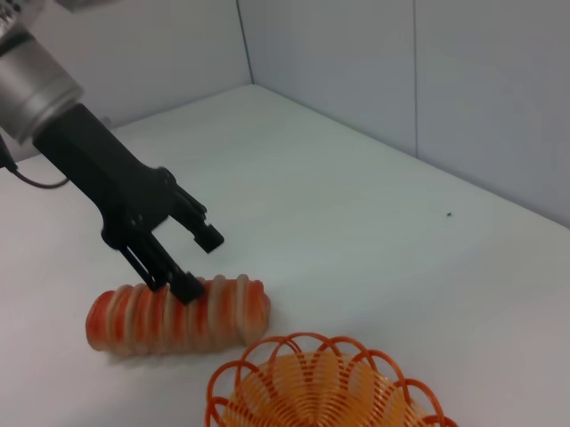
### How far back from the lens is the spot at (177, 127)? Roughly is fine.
902 millimeters

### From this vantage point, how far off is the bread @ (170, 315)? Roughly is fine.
446 millimeters

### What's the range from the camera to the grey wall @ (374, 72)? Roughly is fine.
694 millimeters

